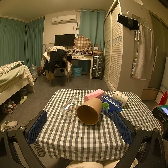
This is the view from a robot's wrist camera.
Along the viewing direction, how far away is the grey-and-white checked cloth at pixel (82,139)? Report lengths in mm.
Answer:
207
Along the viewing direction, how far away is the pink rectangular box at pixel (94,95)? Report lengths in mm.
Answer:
382
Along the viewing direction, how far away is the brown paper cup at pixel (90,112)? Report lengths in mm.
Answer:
322
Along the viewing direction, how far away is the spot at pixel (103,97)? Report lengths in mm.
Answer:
341
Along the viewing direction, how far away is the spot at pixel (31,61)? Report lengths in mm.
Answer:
2731
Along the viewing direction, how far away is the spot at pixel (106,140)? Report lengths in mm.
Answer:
202
